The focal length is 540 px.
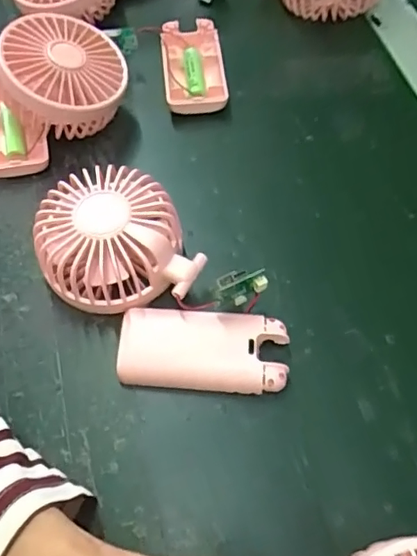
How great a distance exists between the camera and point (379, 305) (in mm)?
335

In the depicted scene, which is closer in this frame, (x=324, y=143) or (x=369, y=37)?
(x=324, y=143)

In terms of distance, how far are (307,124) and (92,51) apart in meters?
0.164

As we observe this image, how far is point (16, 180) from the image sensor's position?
37.8 centimetres

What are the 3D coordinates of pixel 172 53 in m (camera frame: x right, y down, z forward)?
(-0.029, -0.179, 0.428)

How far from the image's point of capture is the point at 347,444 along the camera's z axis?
297 mm

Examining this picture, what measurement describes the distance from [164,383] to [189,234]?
4.11 inches

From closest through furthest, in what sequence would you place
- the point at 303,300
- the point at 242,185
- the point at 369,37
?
1. the point at 303,300
2. the point at 242,185
3. the point at 369,37

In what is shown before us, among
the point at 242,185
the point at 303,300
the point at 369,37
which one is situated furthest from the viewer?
the point at 369,37

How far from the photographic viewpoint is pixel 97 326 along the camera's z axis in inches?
12.95

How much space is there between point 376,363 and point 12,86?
284 mm

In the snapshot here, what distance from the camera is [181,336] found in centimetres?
31.0

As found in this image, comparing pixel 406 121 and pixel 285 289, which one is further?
pixel 406 121

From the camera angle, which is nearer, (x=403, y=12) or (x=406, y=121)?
(x=406, y=121)

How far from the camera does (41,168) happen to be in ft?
1.236

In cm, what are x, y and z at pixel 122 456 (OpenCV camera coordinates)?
(-4.6, 9.6, 29.2)

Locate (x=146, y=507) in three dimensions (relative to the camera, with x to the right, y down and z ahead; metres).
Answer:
(-0.032, 0.118, 0.282)

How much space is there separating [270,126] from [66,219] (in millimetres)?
174

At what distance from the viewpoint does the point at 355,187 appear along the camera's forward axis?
37.5 cm

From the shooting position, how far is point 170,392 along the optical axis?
1.018 ft

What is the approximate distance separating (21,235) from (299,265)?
184 mm

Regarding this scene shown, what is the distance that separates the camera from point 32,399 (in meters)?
0.306
